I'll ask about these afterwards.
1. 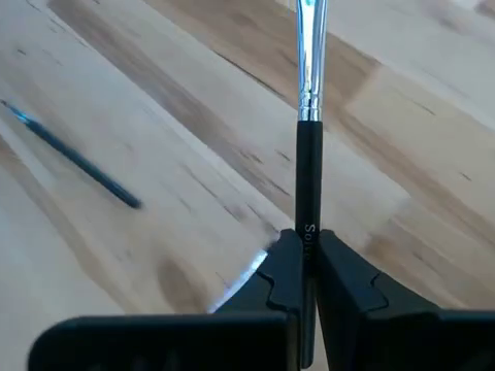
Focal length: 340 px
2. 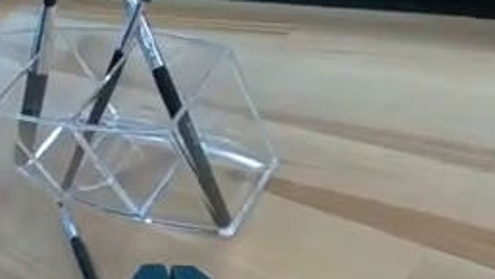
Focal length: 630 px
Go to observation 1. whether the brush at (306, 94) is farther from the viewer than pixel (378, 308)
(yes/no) Yes
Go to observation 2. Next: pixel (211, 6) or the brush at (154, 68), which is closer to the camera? Depth-wise, of pixel (211, 6) and the brush at (154, 68), the nearer is the brush at (154, 68).
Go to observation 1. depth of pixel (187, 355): The z-distance from the camera to pixel (187, 355) is 3.6 cm.
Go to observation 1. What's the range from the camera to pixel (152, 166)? From the look of it, pixel (152, 166) is 19.7 cm from the camera.
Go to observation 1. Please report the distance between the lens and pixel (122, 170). Pixel (122, 170) appears at a camera distance of 20.3 cm.
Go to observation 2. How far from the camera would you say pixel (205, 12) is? In camera coordinates, pixel (205, 12) has a depth of 46.5 cm.
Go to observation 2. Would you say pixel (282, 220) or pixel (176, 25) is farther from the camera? For pixel (282, 220) versus pixel (176, 25), the deeper object is pixel (176, 25).
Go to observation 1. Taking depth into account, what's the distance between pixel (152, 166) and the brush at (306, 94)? The actual distance between pixel (152, 166) and the brush at (306, 94) is close to 12.6 cm.
